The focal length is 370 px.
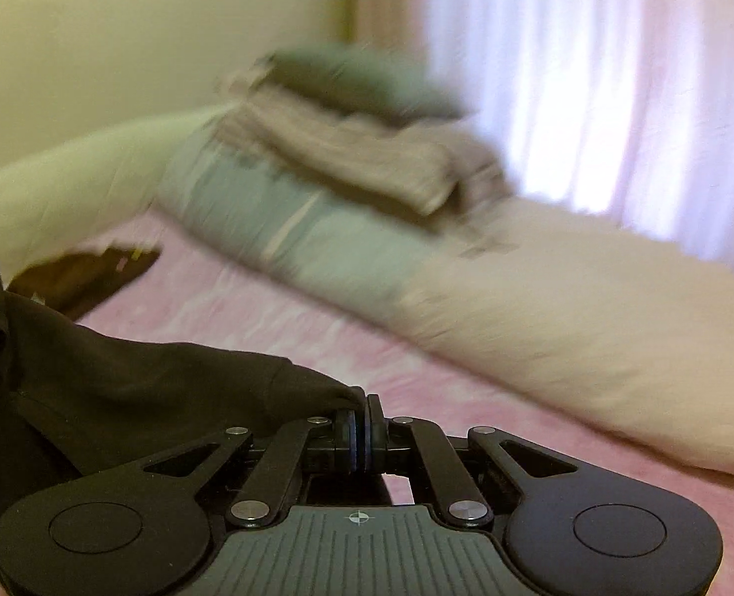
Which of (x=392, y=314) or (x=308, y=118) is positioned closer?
(x=392, y=314)

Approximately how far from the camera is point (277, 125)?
2.383 feet

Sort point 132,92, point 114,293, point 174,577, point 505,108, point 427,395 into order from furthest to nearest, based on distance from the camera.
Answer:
point 505,108 > point 132,92 > point 114,293 > point 427,395 > point 174,577

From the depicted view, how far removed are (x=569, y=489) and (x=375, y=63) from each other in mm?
891

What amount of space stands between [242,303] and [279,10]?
1479 millimetres

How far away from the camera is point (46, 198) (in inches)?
25.96

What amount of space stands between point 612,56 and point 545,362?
1424mm

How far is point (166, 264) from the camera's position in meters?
0.67

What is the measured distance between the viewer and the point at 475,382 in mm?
459

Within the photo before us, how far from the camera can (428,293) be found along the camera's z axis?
483 mm

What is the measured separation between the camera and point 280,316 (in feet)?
1.84

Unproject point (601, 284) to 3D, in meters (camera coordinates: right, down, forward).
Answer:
(0.382, -0.024, 0.509)

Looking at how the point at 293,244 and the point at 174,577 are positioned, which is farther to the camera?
the point at 293,244

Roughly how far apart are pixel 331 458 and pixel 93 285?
2.345 feet

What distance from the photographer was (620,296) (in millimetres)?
487

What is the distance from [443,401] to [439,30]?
1701 millimetres

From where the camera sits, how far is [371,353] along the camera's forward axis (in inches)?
19.59

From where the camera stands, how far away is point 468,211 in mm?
670

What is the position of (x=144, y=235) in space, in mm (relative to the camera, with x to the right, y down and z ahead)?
(-540, -156, 769)

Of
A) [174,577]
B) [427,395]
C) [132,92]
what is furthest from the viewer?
[132,92]

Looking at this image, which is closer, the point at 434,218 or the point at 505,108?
the point at 434,218

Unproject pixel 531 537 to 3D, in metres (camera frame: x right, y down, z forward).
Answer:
(0.027, 0.038, 0.045)

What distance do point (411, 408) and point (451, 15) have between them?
5.665 ft
